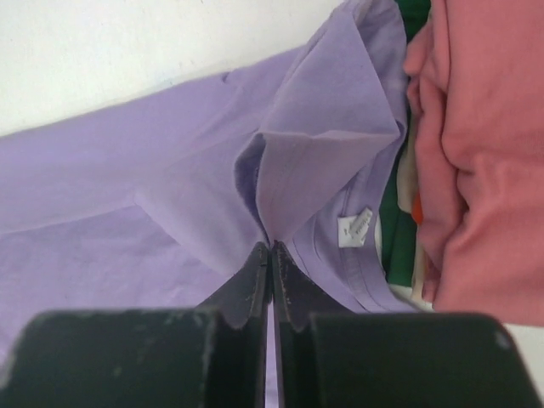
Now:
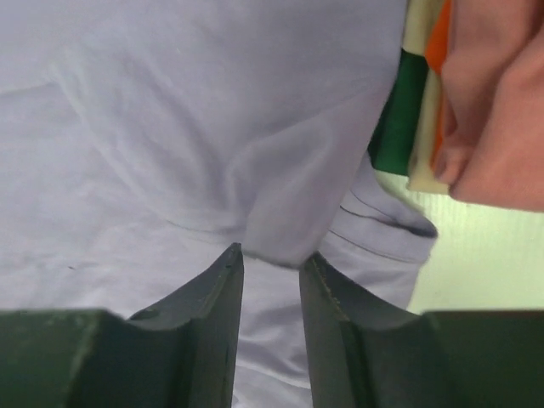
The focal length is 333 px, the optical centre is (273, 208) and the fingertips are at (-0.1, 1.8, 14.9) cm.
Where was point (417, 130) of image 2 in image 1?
[415, 260]
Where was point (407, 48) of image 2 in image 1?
[401, 207]
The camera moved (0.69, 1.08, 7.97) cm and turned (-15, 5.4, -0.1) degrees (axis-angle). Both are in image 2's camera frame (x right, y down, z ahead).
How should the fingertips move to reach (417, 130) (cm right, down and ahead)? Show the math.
Match in image 1: (415, 260)
Lens distortion: small
With the camera's turn undone = (415, 260) rotated by (15, -5.4, 0.1) degrees = (378, 172)
Shift in y = 172 - 130 = 42 px
Pixels from centre = 172 - 208 = -36 px
Depth = (focal length * move down - pixels from centre * move ahead) / shift = (333 * 1.08 - (-36) * 7.97) / 42 = (359.64 - (-286.92)) / 42 = 646.56 / 42 = 15.4 cm
Right of the camera = (x - centre x) * depth / focal length = (417 - 273) * 15.4 / 333 = 6.7 cm
Down from the camera = (y - centre y) * depth / focal length = (130 - 208) * 15.4 / 333 = -3.6 cm
Offset = (right, down, depth) - fingertips = (6.7, -3.6, 15.4) - (-0.1, 1.8, 14.9) = (6.8, -5.4, 0.5) cm
Is that point where the fingertips would close? no
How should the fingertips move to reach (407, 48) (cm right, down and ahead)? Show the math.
Match in image 1: (401, 207)
Lens distortion: small
With the camera's turn undone = (401, 207) rotated by (15, -5.4, 0.1) degrees = (370, 119)
Shift in y = 119 - 48 = 71 px
Pixels from centre = 119 - 208 = -89 px
Depth = (focal length * move down - pixels from centre * move ahead) / shift = (333 * 1.08 - (-89) * 7.97) / 71 = (359.64 - (-709.33)) / 71 = 1068.97 / 71 = 15.1 cm
Right of the camera ~ 6.2 cm
Down from the camera ~ -7.4 cm
Offset = (right, down, depth) - fingertips = (6.2, -7.4, 15.1) - (-0.1, 1.8, 14.9) = (6.3, -9.2, 0.2) cm
Is that point where the fingertips would close? no
